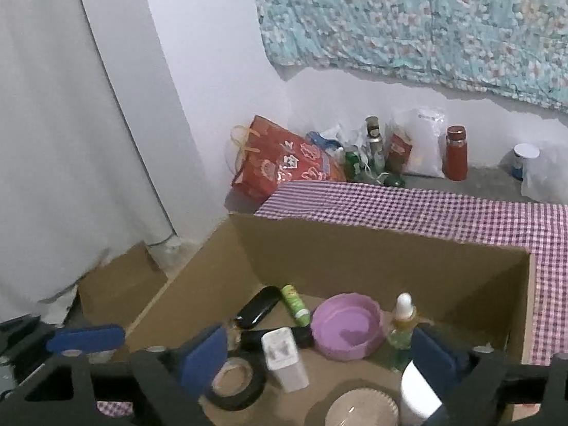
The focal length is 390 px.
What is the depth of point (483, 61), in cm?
112.3
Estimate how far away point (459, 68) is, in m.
1.180
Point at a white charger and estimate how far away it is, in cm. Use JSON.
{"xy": [285, 360], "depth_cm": 34.4}
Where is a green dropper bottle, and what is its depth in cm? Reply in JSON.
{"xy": [401, 329], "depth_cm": 32.1}
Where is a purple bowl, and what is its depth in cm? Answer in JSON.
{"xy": [348, 326], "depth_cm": 40.9}
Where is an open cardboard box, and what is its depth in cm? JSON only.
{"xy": [365, 259], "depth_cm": 38.6}
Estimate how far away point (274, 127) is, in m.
1.283
